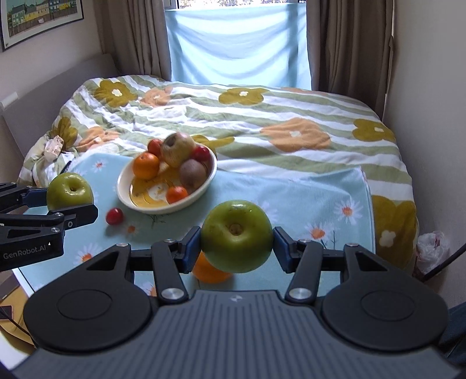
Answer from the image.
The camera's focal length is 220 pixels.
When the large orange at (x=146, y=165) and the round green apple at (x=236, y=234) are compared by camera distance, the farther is the large orange.
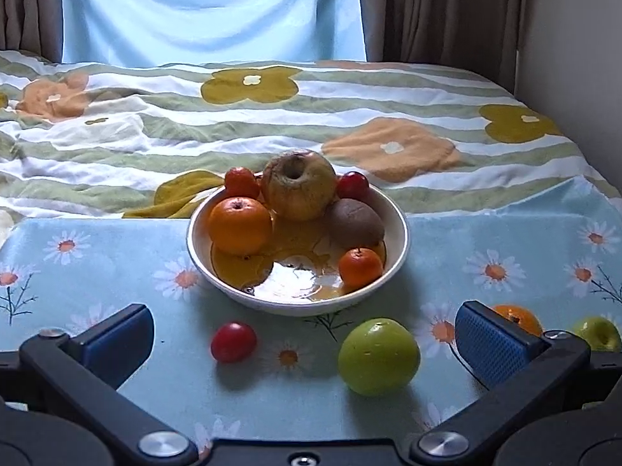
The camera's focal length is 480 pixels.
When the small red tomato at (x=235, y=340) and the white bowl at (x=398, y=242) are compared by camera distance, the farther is the white bowl.
